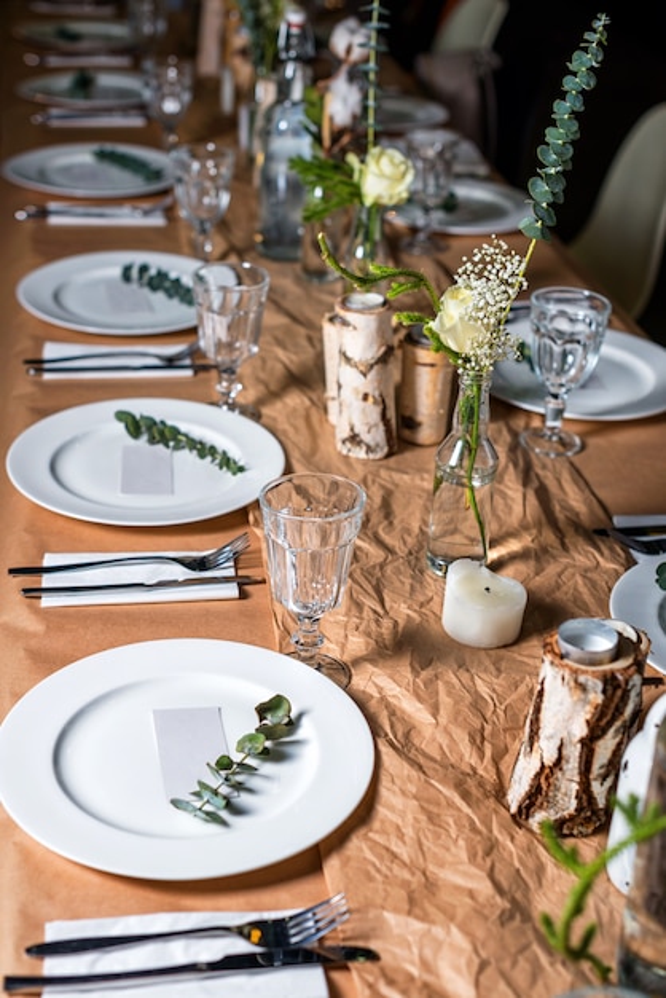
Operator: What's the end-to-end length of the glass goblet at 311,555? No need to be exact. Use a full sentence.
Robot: Lengthwise, the glass goblet at 311,555 comes in at around 16 centimetres.
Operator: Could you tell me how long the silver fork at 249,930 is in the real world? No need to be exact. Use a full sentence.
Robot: From one end to the other, the silver fork at 249,930 is roughly 23 centimetres.
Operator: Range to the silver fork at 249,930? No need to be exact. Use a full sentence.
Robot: The silver fork at 249,930 is at a depth of 142 centimetres.
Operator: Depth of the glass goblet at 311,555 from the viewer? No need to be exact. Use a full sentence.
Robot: In camera coordinates, the glass goblet at 311,555 has a depth of 164 centimetres.
